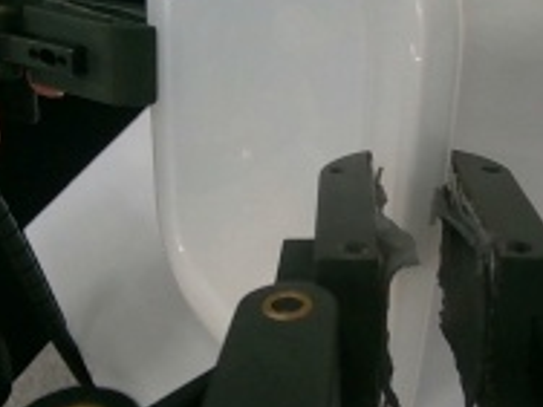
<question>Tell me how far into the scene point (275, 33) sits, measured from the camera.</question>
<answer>0.143 m.</answer>
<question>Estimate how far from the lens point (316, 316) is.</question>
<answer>0.067 m.</answer>
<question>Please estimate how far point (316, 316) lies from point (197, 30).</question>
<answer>0.124 m.</answer>
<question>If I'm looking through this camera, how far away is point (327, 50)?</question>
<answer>0.126 m.</answer>
